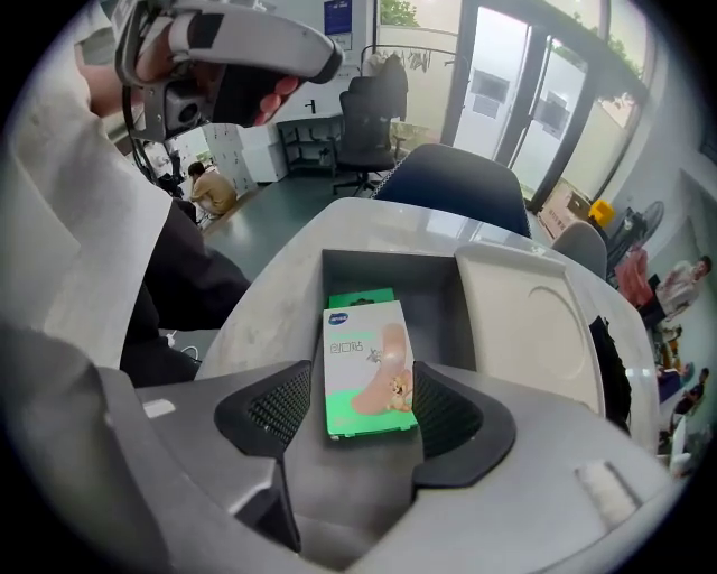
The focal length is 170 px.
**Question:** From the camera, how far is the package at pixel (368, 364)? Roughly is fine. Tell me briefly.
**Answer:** 123 mm.

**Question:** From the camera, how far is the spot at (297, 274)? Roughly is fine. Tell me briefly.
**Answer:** 204 mm.

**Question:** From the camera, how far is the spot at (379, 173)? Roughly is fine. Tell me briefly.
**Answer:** 1626 mm.

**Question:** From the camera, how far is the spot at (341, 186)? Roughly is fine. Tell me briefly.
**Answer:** 1663 mm.

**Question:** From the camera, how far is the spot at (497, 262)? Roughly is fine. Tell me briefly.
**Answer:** 125 mm.

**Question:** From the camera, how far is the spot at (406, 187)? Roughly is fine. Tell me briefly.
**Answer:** 354 mm.

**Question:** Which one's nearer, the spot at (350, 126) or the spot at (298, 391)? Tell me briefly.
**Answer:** The spot at (298, 391) is closest.

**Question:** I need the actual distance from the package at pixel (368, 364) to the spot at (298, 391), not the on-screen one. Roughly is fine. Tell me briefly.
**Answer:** Looks like 58 mm.

